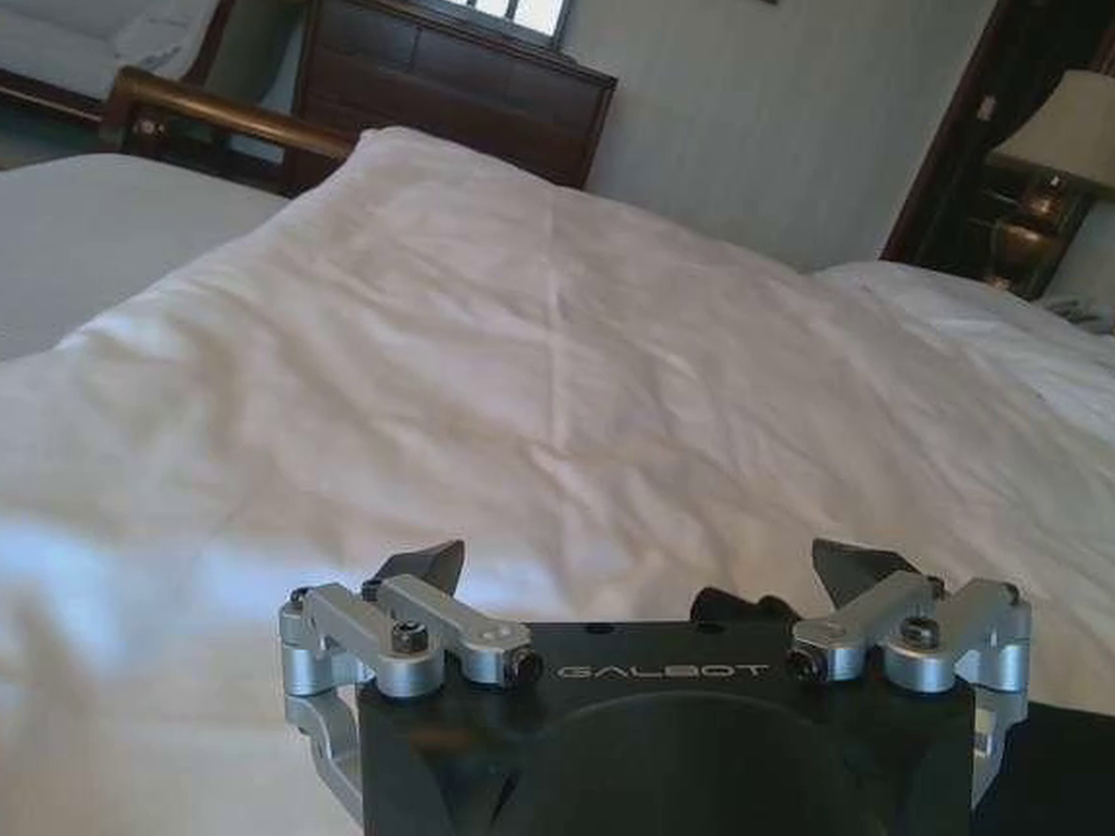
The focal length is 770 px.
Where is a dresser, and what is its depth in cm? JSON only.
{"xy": [386, 61], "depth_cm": 281.0}
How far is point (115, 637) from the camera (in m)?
0.255
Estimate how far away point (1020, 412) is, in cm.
98.9
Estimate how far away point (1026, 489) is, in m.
0.721
